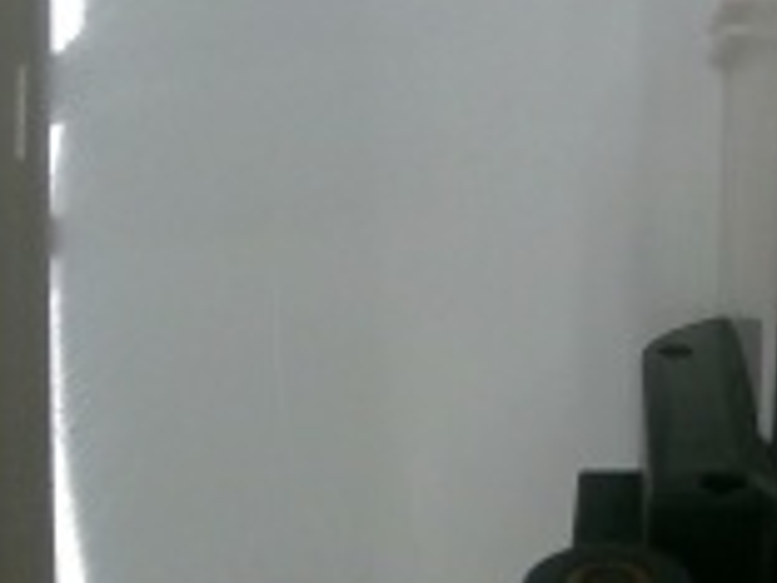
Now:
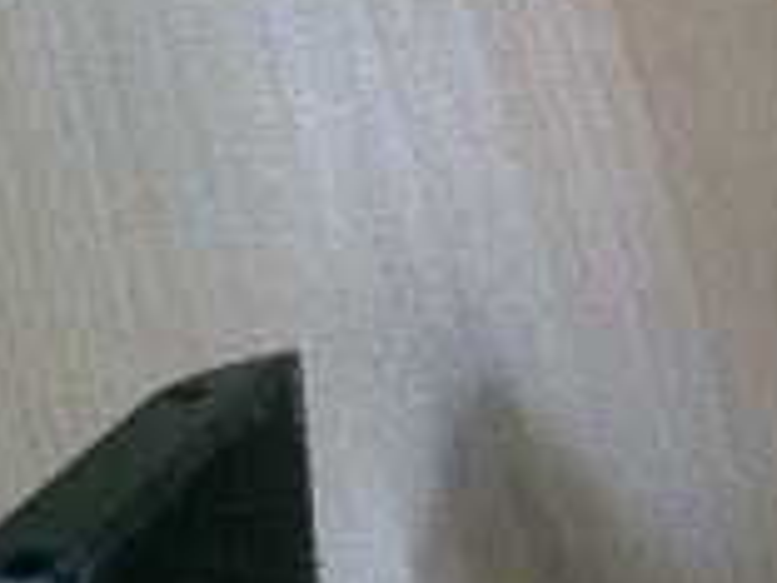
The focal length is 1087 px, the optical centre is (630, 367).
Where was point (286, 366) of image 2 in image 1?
on the gripper
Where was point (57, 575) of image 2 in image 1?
on the gripper
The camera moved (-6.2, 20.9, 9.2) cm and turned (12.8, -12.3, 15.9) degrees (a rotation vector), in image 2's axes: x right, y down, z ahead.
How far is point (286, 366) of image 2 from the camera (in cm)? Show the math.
In image 1: it moves with the camera, so can't triangulate
Depth ≈ 9.6 cm
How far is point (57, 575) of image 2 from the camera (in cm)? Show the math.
In image 1: it moves with the camera, so can't triangulate
Depth ≈ 6.2 cm
